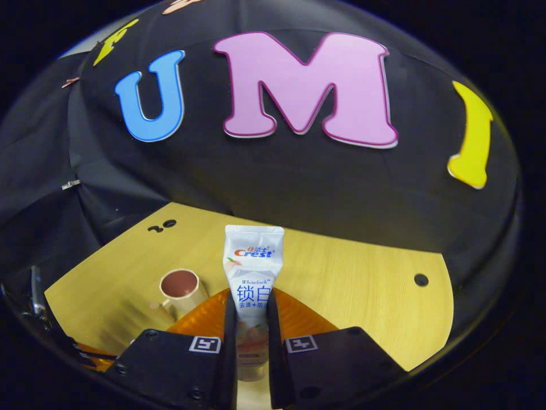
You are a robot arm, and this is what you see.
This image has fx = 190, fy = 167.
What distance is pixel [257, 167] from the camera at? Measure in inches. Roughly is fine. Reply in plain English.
I'd say 18 inches.

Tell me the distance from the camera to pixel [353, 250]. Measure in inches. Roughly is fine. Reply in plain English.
Maybe 18 inches.

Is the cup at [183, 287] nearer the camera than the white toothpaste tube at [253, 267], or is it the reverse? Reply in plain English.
The white toothpaste tube, I think.

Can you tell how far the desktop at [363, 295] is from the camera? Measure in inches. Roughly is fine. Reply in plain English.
Approximately 13 inches.

